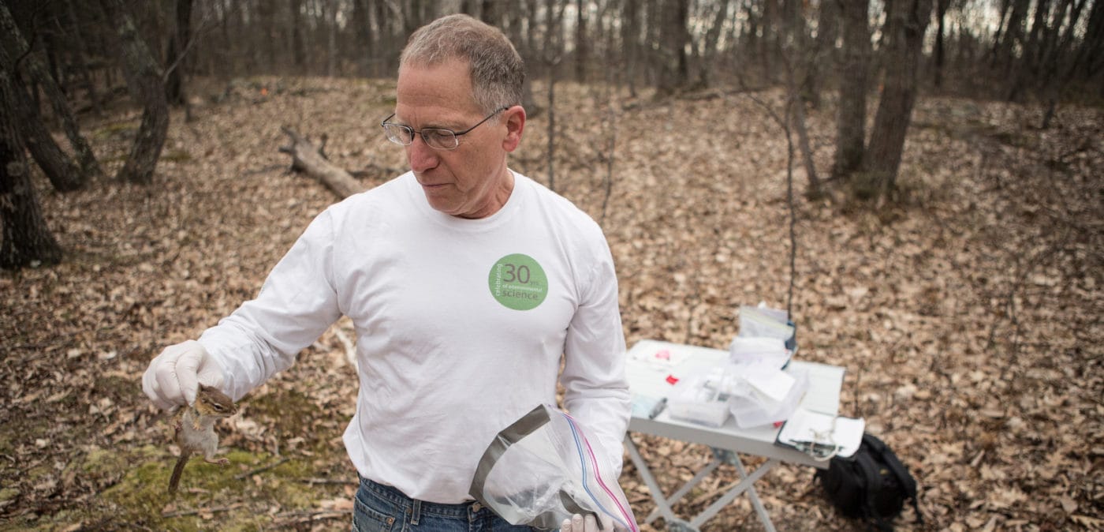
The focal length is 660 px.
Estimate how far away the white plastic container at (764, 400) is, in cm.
318.6
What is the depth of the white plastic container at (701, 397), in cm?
330.1
